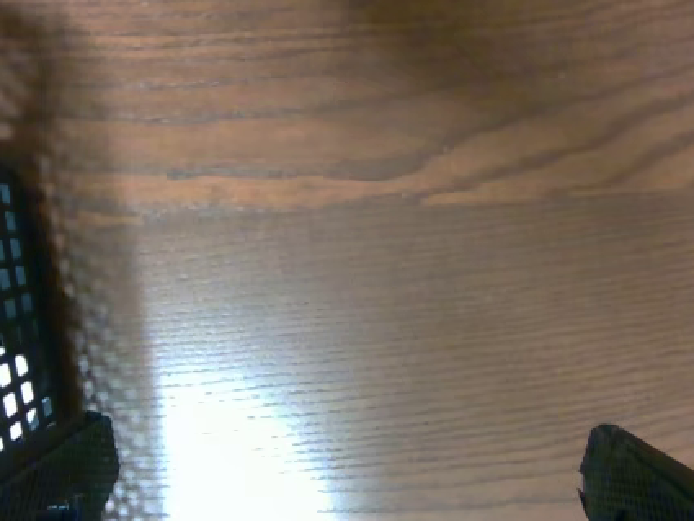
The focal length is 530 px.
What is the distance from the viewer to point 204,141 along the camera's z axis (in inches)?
10.18

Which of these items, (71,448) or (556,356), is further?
(556,356)

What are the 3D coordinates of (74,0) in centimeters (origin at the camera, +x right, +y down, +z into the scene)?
(-12.9, -12.3, 24.9)

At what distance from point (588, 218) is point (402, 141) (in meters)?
0.105

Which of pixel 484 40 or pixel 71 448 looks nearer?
pixel 71 448

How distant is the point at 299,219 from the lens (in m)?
0.265

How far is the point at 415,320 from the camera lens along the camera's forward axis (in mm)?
274

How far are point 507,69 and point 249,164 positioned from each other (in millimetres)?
137

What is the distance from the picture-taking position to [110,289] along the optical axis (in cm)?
26.1

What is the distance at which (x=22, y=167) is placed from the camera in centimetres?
25.3

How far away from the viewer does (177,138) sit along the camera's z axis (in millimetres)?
258

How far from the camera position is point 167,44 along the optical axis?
0.832ft

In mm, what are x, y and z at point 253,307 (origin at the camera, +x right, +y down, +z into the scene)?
(-47, 24, 267)

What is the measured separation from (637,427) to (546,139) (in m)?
0.164

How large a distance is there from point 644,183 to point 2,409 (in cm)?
31.2

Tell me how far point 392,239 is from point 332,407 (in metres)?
0.092

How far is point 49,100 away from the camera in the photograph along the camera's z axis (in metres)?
0.252

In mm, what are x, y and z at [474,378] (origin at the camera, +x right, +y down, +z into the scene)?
(67, 62, 279)

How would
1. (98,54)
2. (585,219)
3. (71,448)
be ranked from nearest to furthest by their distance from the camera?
(71,448)
(98,54)
(585,219)

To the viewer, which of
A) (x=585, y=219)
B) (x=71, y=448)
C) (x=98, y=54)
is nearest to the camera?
(x=71, y=448)

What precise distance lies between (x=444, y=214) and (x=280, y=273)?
0.291 ft

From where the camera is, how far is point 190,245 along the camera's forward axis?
262 mm

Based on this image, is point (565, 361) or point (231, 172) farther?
point (565, 361)
